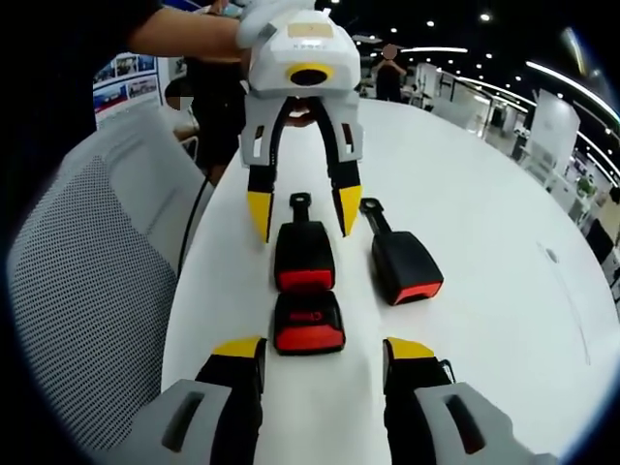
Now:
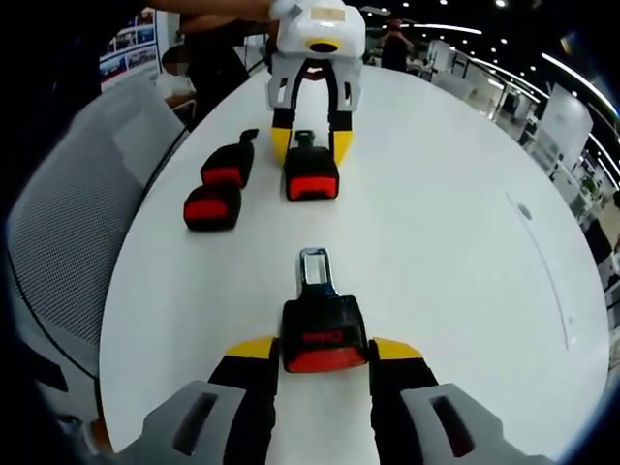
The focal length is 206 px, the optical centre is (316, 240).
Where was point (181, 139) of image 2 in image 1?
[205, 194]
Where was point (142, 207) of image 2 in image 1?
[178, 303]
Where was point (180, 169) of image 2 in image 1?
[219, 247]
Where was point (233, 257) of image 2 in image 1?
[351, 383]
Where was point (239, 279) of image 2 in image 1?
[365, 406]
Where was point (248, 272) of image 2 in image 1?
[373, 397]
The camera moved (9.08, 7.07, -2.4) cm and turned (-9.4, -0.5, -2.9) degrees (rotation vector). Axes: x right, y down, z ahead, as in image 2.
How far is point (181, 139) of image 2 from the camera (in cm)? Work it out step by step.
Same point in image 1: (205, 194)
Lens distortion: too large to triangulate
Estimated depth ≈ 30.2 cm
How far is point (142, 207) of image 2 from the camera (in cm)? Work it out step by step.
Same point in image 1: (178, 303)
Lens distortion: too large to triangulate
Estimated depth ≈ 19.7 cm
